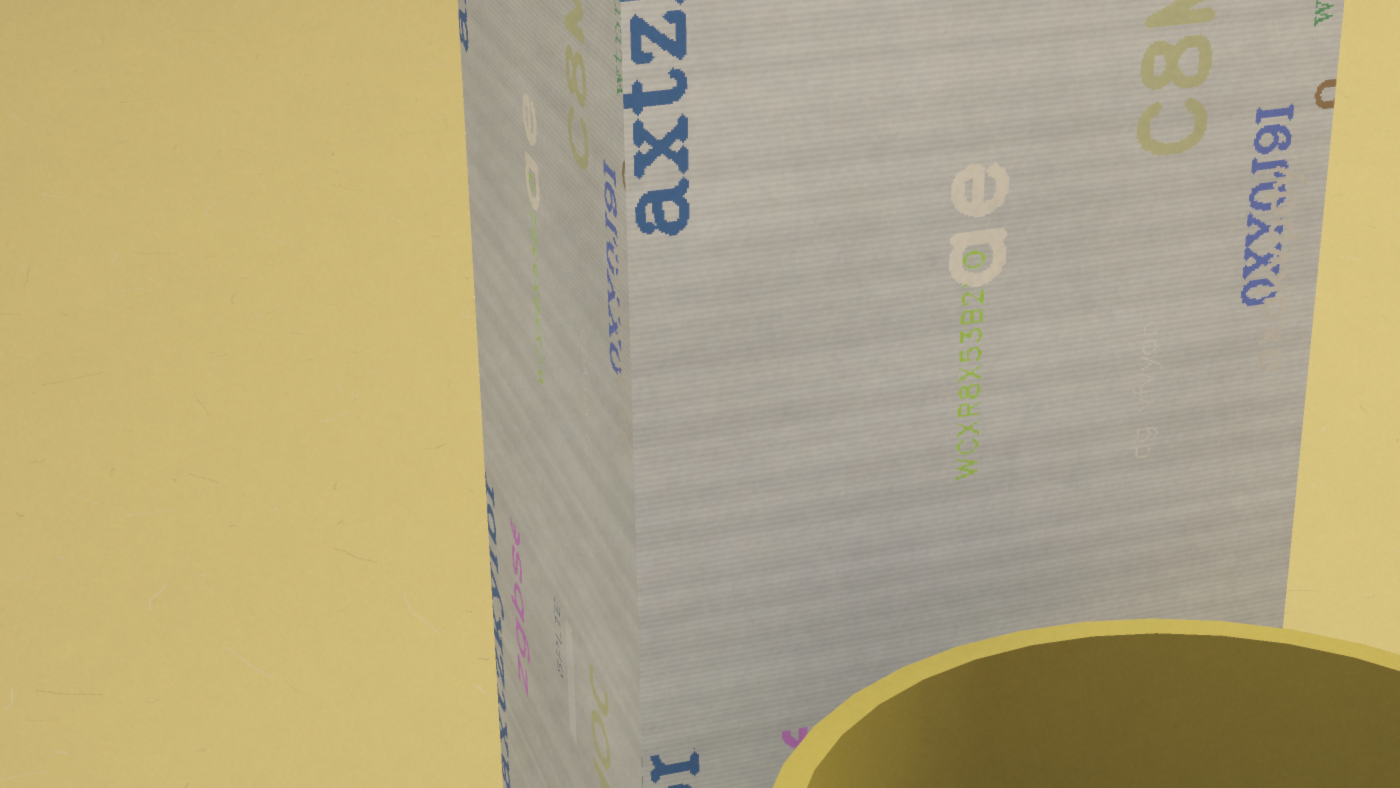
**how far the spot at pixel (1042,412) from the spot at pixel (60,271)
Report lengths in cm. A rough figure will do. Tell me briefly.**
About 43cm.

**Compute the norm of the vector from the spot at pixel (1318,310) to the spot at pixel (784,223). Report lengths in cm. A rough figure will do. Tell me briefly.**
They're about 39cm apart.

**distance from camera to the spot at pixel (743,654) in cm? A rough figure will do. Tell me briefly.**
Somewhere near 25cm.

